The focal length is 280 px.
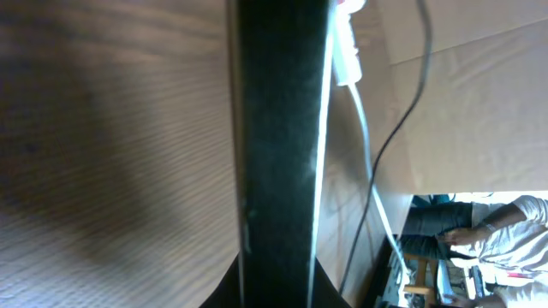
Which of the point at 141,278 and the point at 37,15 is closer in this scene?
the point at 37,15

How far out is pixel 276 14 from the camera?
0.043 meters

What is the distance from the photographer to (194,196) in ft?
0.668

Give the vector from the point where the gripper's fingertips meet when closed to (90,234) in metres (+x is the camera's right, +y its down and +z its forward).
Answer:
(-0.098, 0.009, 0.051)

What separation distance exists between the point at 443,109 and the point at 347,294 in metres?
0.615

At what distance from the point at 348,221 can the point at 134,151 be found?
341 mm

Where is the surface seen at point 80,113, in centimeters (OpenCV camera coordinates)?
(-10.6, -2.2, 14.9)

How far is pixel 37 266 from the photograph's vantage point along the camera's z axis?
127 millimetres

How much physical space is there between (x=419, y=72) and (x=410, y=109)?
0.107m

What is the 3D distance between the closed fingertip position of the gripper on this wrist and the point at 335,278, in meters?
0.311

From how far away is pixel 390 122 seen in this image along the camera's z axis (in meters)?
0.714

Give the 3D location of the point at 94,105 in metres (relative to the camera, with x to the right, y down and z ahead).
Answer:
(-0.102, -0.028, 0.155)

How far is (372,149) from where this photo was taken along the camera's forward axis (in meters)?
0.569

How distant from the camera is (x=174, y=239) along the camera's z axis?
18.6cm

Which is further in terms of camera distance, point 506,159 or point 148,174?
point 506,159

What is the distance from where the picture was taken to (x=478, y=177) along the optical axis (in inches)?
30.28

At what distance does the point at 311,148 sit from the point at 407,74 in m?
0.858

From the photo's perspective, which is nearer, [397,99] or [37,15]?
[37,15]

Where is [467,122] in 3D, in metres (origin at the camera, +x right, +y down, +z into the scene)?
(0.517, -0.086, 0.743)

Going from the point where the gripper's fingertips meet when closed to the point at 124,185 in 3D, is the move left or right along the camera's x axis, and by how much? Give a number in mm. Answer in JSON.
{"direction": "left", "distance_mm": 89}

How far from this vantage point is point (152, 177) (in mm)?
179

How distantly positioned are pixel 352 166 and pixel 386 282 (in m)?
0.197

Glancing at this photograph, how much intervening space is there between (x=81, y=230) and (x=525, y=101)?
89.0cm

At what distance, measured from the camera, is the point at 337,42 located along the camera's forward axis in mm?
434

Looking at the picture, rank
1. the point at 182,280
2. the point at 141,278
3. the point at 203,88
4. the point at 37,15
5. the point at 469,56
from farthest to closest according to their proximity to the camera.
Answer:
the point at 469,56 → the point at 203,88 → the point at 182,280 → the point at 141,278 → the point at 37,15

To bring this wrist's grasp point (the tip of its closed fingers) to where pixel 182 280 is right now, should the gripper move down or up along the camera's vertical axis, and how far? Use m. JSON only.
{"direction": "down", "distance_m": 0.052}

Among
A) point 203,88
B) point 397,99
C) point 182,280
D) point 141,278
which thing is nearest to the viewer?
point 141,278
